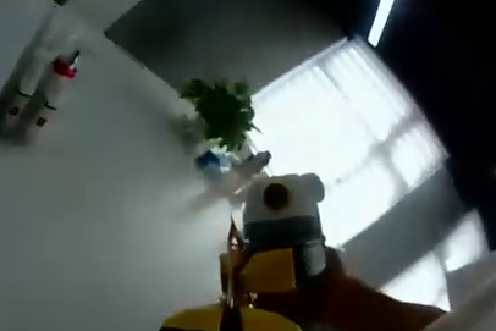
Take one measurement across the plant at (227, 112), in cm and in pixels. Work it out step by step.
Actual span ~ 30.7 cm
Edges: (211, 84), (244, 141)
Span in the image = sqrt((244 - 211)**2 + (141 - 84)**2) = 66 px
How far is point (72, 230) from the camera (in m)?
0.310
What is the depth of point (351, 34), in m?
2.290
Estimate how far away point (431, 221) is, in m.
2.108
